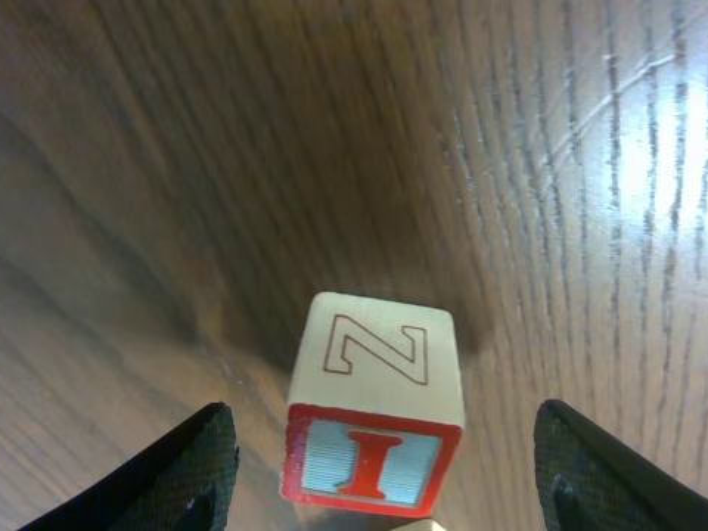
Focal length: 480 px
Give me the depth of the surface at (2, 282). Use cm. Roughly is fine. 11 cm, roughly.
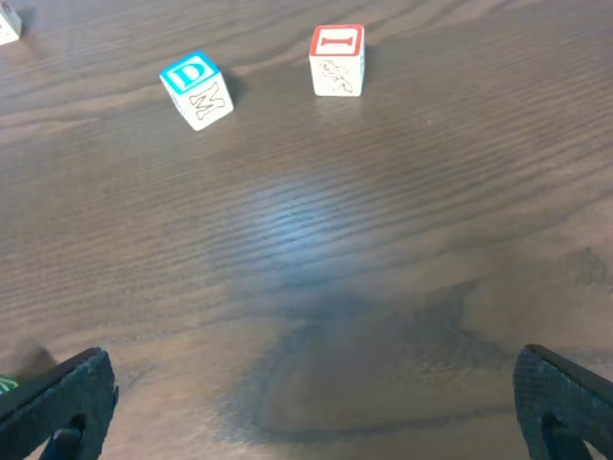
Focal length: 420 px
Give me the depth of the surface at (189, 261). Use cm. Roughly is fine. 22 cm, roughly.
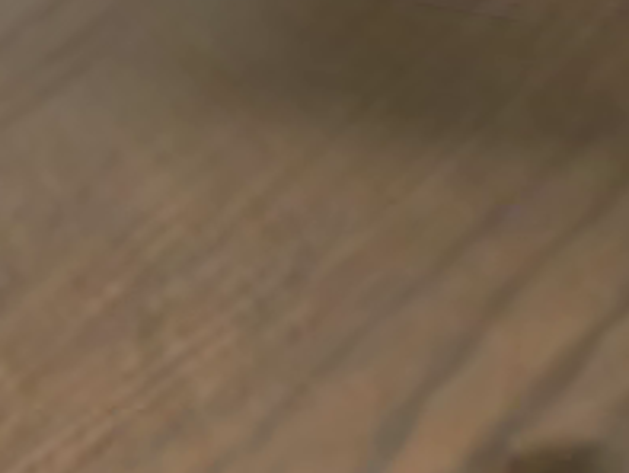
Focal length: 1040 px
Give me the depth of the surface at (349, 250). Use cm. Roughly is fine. 32 cm, roughly.
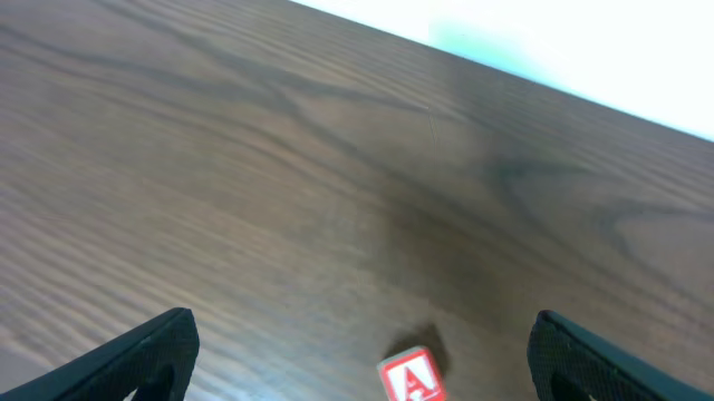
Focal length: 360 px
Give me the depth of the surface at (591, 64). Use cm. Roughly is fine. 28 cm, roughly.
